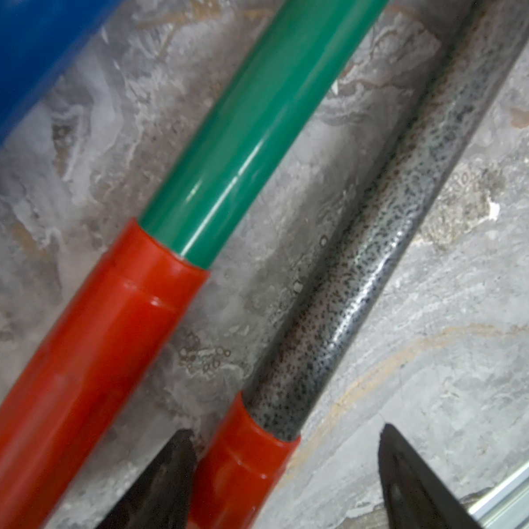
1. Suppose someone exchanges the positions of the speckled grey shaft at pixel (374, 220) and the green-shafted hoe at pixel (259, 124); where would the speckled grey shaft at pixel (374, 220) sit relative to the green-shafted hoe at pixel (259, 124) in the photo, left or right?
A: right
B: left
B
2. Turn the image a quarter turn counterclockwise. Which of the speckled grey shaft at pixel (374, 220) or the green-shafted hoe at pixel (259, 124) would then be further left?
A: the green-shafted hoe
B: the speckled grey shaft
A
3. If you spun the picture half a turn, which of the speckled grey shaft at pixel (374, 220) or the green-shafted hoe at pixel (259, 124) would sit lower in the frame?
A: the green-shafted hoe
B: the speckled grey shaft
A
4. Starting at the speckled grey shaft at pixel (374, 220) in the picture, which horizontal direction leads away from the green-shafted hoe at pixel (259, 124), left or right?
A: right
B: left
A
